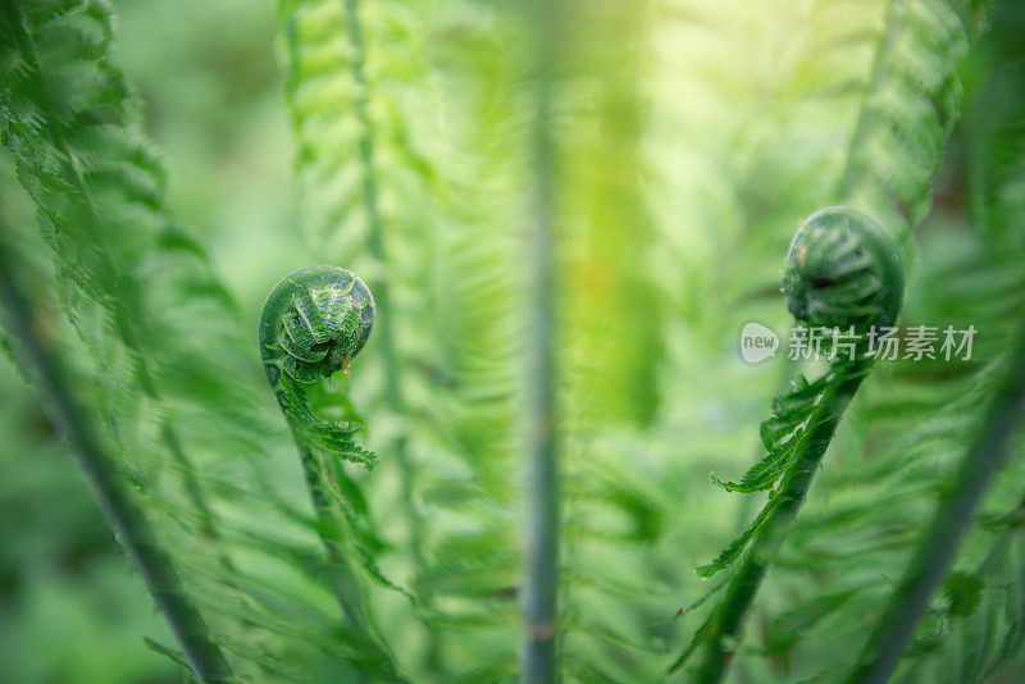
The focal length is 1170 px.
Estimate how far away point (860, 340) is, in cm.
27.9
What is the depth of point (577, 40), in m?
0.325
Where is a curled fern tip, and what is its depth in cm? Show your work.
Pixel: (843, 272)
Endpoints: (807, 219), (880, 325)
Apparent span = √((880 - 807)² + (325 - 219)²) = 129 px
Real span ≈ 2.9 cm
Depth = focal length · real span / apparent span = 1170 · 2.9 / 129 = 26.3 cm
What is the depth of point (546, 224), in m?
0.349
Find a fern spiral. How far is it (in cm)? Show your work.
Pixel: (314, 349)
Endpoints: (314, 267), (319, 448)
Apparent span = √((319 - 314)² + (448 - 267)²) = 181 px
Real span ≈ 4.4 cm
Depth = focal length · real span / apparent span = 1170 · 4.4 / 181 = 28.4 cm
